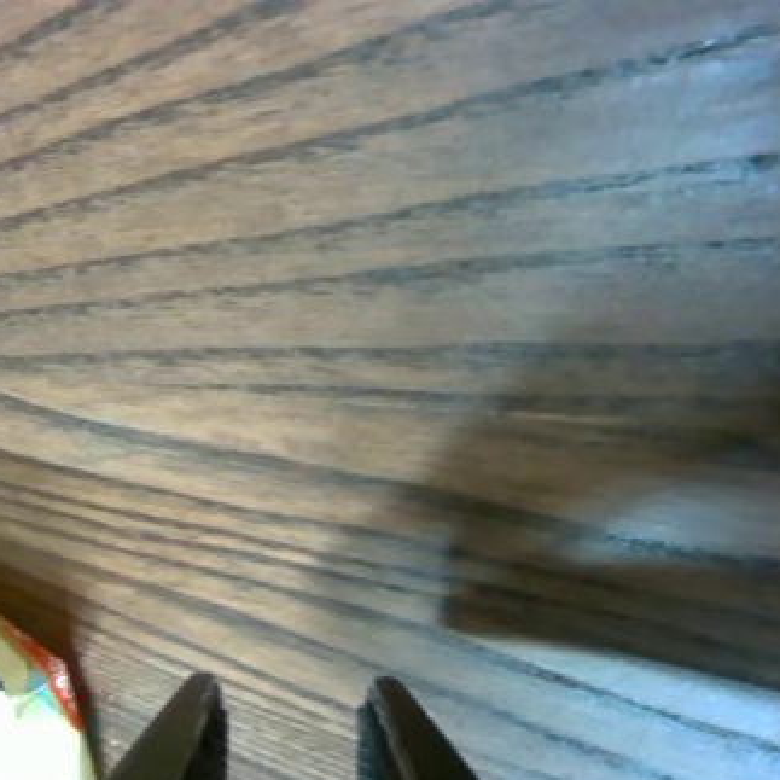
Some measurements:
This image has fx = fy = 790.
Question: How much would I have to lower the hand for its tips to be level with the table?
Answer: Around 2.2 cm

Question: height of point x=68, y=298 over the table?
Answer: Around 0.0 cm

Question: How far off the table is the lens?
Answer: Around 7.8 cm

